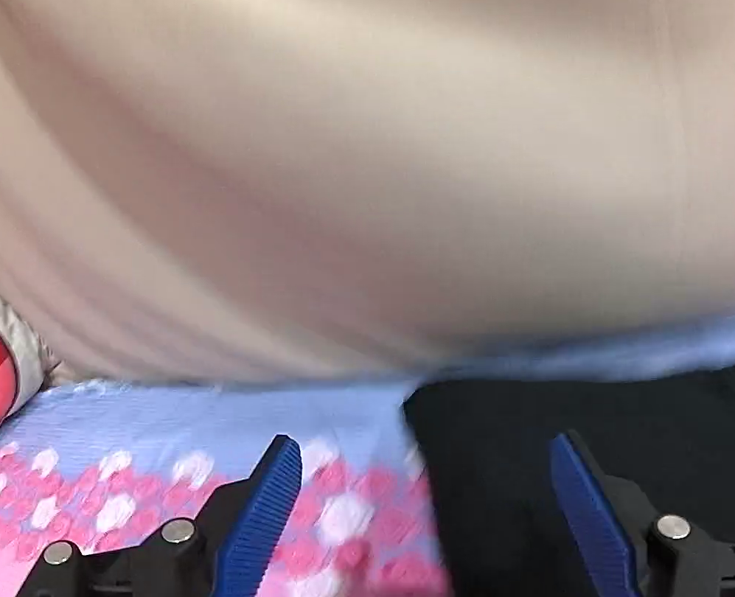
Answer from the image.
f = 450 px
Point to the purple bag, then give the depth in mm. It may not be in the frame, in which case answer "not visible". not visible
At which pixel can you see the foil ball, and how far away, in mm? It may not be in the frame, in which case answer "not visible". not visible
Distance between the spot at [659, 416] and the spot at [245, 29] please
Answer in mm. 318
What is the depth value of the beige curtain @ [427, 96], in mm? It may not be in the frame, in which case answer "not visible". 204
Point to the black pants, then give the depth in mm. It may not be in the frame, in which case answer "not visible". [663, 472], 200 millimetres
